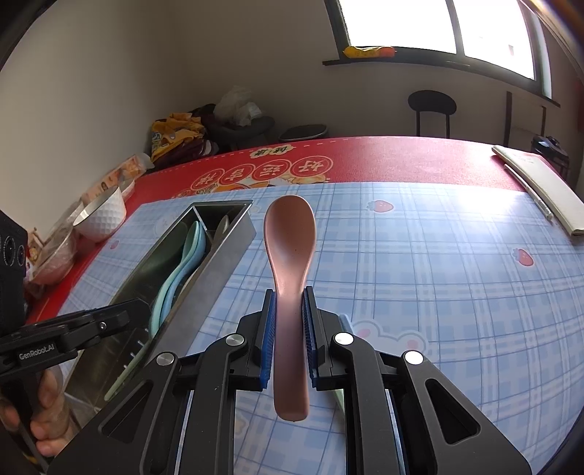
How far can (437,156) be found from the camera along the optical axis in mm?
305

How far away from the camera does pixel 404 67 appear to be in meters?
0.714

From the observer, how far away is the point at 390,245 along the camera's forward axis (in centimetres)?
19.6

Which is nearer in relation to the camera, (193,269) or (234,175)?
(193,269)

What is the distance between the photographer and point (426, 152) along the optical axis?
32.2 cm

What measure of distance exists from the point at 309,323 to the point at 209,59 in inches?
54.87

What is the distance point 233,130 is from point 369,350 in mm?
1016

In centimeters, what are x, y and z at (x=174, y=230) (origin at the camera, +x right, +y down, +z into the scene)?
(-13.1, -1.5, 23.9)

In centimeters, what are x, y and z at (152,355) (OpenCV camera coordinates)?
(-9.4, 7.8, 12.2)

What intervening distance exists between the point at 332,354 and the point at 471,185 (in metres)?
0.312

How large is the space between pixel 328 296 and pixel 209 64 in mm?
1354

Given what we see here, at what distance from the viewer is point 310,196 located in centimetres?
28.8

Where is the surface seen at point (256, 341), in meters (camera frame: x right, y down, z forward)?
(-0.012, 0.037, 0.078)

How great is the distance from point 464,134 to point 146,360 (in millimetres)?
1406

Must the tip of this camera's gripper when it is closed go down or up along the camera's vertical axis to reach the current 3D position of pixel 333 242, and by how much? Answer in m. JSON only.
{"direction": "up", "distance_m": 0.038}

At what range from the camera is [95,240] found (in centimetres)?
36.0

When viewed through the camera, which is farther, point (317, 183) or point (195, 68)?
point (195, 68)

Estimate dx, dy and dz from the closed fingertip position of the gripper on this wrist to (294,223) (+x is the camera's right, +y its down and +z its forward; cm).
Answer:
(0.3, -5.0, 2.5)

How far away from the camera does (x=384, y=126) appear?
0.954m

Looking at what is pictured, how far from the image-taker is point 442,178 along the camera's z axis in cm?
25.6

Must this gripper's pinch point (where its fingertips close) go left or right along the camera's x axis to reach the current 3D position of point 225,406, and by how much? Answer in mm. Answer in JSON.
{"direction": "left", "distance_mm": 19}

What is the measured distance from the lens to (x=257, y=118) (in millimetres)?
943

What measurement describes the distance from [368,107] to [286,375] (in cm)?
117.1

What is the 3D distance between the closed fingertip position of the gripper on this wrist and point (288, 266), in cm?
2.4

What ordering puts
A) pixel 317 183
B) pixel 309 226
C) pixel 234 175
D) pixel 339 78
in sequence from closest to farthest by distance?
1. pixel 309 226
2. pixel 317 183
3. pixel 234 175
4. pixel 339 78

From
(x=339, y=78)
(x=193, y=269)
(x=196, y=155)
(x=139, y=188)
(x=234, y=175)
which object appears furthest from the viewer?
(x=339, y=78)

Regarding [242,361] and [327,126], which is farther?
[327,126]
